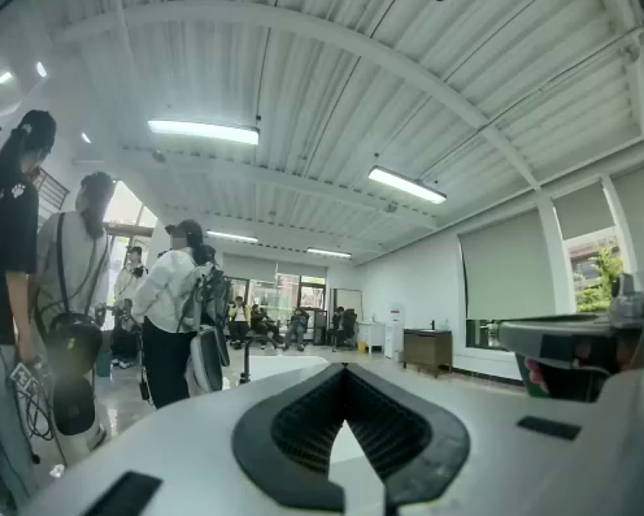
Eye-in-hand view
Query: the depth at the surface at column 504, row 211?
Result: 8.3 ft
Query: Quick sanity check: the surface at column 192, row 243 more than 8 ft out from the camera? Write 1 for yes and 0 for no.
Result: 0
Query: Let me know the depth of the surface at column 387, row 109.
Result: 5.4 ft
Query: Judging by depth only, is the surface at column 340, row 208 nearer to the viewer than the surface at column 505, row 359? Write 1 for yes and 0 for no.
Result: 0
